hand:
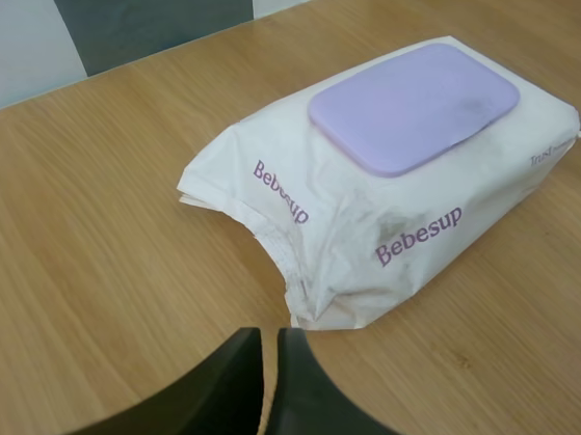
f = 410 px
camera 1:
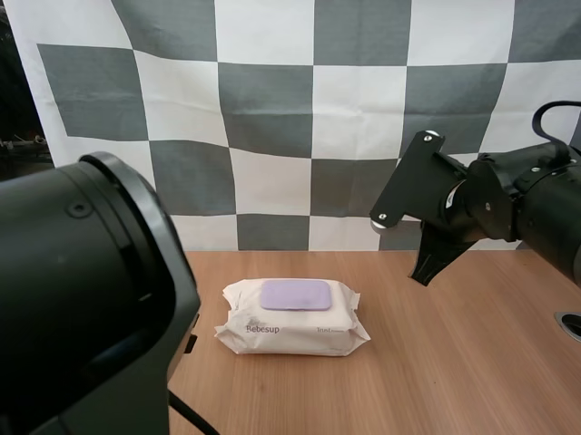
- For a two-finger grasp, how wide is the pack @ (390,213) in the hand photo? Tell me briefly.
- That'd be about 0.121 metres.
